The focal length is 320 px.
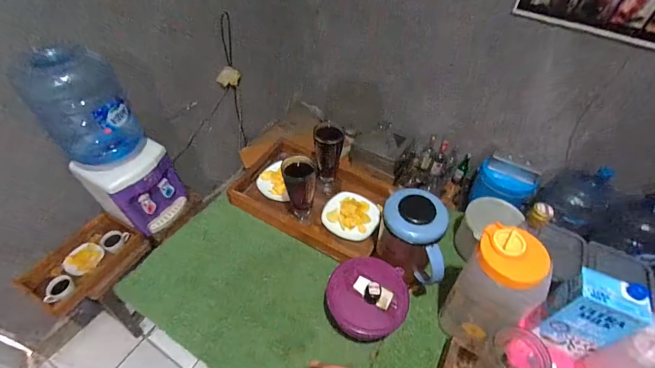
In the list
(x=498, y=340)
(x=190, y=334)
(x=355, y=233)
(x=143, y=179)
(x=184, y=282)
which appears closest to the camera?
(x=498, y=340)

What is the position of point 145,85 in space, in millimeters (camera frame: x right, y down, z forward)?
(-916, -498, 1627)

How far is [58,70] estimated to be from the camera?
103.7 cm

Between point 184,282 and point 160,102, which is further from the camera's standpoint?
point 160,102

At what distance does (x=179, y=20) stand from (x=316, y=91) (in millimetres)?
1034

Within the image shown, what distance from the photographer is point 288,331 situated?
0.657 meters

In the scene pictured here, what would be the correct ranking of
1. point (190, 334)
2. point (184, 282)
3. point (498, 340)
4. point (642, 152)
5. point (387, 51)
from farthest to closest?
1. point (387, 51)
2. point (642, 152)
3. point (184, 282)
4. point (190, 334)
5. point (498, 340)

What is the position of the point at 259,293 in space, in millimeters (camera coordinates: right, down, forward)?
(-148, 240, 708)

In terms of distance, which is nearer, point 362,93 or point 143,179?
point 143,179

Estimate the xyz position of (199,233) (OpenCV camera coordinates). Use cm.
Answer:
(-31.8, 12.3, 80.0)

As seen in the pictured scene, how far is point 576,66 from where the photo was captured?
1.441m

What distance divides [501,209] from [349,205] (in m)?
0.348

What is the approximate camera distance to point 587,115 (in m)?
1.525

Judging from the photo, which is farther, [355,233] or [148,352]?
[148,352]

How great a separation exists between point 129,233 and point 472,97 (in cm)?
183.3

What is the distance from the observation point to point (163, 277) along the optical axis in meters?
0.727

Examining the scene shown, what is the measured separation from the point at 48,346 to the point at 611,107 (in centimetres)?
292.7

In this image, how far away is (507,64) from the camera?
1.591 m

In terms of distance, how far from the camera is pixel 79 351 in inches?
62.74

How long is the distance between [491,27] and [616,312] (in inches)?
57.24

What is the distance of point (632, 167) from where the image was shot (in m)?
1.500

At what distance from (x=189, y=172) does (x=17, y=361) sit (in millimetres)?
1155

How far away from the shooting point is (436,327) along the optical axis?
2.214 ft
